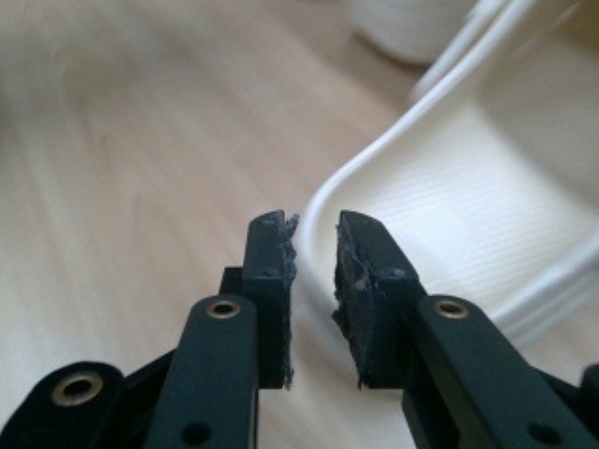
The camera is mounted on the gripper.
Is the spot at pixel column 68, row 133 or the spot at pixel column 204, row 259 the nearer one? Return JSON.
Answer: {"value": "spot at pixel column 204, row 259"}
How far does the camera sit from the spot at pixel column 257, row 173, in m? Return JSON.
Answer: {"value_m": 0.218}
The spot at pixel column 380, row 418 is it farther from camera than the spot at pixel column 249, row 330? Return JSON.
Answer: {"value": true}
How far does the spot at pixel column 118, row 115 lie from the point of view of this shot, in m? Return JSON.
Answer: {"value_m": 0.255}
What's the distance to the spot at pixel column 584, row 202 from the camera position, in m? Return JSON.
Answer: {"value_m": 0.191}
